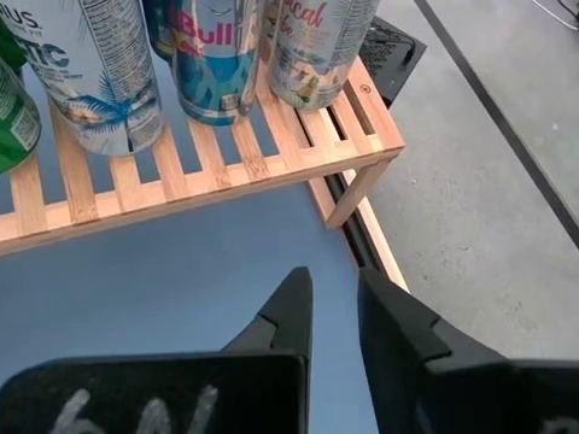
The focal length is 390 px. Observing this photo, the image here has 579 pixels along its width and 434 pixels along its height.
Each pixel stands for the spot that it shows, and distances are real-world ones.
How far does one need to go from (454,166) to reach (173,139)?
5.062 feet

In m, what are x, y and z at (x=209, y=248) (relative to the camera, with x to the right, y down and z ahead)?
(-0.083, 0.033, 0.411)

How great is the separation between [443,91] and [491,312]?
1031mm

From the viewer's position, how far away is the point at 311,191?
17.84 inches

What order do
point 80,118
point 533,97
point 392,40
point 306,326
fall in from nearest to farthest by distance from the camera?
point 306,326 < point 80,118 < point 392,40 < point 533,97

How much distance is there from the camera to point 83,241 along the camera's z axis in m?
0.391

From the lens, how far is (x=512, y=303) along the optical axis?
136.0 cm

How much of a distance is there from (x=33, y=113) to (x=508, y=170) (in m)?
1.790

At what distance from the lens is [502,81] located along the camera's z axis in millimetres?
1880

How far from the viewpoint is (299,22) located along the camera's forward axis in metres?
0.224

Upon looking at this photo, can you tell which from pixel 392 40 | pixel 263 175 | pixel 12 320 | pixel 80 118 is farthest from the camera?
pixel 392 40

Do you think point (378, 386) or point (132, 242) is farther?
point (132, 242)

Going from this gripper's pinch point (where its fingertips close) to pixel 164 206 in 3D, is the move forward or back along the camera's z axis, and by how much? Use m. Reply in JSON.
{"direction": "forward", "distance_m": 0.140}

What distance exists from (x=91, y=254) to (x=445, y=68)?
190.7cm

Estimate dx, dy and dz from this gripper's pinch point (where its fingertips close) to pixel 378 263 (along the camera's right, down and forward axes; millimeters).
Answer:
(82, 32, 314)

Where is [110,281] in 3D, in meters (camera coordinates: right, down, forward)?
(-0.171, 0.062, 0.379)

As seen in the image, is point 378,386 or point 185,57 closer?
point 378,386

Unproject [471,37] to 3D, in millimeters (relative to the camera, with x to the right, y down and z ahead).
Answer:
(955, -942, 1991)

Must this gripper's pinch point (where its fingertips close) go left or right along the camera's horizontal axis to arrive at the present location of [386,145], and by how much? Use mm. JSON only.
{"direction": "right", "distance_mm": 59}

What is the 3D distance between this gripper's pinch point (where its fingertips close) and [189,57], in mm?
174

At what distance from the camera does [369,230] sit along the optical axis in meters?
0.433

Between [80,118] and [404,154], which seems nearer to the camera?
[80,118]

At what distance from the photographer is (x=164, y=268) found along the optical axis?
39.4cm

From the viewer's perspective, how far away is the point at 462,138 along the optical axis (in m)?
1.669

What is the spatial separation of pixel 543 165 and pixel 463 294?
79.3 cm

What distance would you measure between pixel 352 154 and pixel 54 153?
7.77 inches

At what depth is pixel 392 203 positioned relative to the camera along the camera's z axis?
57.72 inches
